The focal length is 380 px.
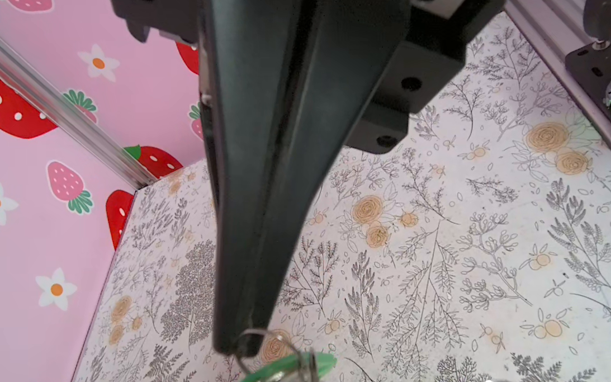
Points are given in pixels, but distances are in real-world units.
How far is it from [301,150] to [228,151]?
0.01m

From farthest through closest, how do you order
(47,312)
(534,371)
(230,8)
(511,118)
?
(47,312), (511,118), (534,371), (230,8)

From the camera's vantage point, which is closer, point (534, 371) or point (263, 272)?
point (263, 272)

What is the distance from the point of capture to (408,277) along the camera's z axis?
0.37 metres

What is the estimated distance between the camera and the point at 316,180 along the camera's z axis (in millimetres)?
81

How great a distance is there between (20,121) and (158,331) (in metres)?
0.42

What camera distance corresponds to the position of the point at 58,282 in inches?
23.76

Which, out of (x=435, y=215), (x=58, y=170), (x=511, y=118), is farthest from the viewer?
(x=58, y=170)

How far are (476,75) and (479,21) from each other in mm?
440

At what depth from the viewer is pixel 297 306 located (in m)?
0.42

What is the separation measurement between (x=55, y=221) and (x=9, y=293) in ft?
0.43

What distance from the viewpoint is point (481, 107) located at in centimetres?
45.8

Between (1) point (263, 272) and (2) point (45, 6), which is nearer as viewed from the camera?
(1) point (263, 272)

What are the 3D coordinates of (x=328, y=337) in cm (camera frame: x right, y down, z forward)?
(2.4, 14.2, 37.9)

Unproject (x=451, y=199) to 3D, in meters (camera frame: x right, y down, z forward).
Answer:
(0.159, 0.010, 0.402)

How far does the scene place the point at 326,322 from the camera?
1.279 ft

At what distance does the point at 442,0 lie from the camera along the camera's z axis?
10.0 cm

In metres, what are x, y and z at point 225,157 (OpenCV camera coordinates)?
(-0.016, -0.006, 0.078)

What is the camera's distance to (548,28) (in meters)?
0.48

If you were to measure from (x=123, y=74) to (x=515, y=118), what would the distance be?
0.62m

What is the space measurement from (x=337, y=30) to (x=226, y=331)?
0.209ft

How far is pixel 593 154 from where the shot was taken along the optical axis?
355 mm

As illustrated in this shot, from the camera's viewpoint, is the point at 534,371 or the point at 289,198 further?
the point at 534,371
